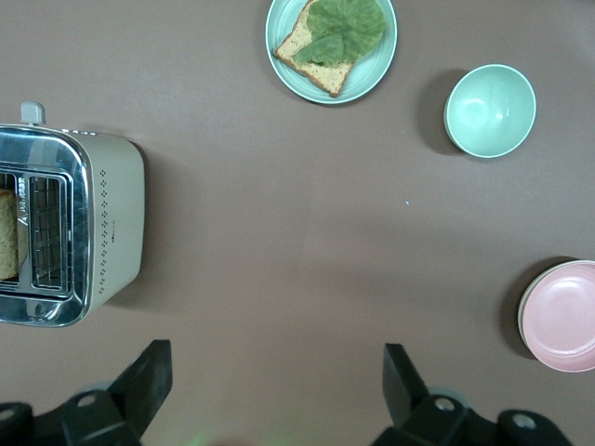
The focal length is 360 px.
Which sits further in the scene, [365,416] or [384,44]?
[365,416]

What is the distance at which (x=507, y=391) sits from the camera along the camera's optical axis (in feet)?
2.223

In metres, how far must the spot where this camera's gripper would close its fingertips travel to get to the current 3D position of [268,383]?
0.557

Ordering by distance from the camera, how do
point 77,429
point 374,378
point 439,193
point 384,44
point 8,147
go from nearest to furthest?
point 77,429 → point 8,147 → point 384,44 → point 439,193 → point 374,378

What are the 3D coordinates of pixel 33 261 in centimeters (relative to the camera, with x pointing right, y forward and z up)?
(-33.4, 44.8, -4.3)

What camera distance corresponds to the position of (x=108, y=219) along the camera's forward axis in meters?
0.476

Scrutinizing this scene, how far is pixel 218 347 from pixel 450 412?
2.001 ft

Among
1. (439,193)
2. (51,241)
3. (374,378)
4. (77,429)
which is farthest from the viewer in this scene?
(374,378)

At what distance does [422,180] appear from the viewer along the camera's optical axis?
606 millimetres

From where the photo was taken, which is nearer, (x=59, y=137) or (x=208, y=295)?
(x=59, y=137)

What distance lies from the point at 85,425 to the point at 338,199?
54.1cm

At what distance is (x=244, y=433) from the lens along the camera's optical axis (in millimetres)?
687

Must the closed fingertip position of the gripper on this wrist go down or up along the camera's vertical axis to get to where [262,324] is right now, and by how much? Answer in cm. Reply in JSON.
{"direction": "down", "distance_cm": 11.4}

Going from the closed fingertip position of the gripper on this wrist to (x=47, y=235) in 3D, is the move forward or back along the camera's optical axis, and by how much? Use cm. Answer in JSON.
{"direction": "forward", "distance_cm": 28.3}

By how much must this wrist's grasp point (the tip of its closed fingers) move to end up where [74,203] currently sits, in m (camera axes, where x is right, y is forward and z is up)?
(-0.260, 0.264, 0.090)

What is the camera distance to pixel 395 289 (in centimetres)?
64.0

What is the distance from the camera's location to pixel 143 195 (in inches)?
22.95

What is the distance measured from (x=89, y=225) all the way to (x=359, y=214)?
15.75 inches

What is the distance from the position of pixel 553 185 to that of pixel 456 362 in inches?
14.10

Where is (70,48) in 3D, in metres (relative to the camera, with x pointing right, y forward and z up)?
(-0.362, 0.562, 0.281)

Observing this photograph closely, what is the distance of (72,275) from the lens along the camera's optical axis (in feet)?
1.473

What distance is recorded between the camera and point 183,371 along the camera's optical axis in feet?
2.175

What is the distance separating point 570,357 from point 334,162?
1.813ft

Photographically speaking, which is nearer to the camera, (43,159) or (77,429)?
(77,429)

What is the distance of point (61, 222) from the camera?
0.434 m

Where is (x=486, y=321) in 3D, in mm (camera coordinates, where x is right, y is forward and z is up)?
(340, 653, -173)

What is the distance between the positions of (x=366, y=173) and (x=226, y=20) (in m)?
0.327
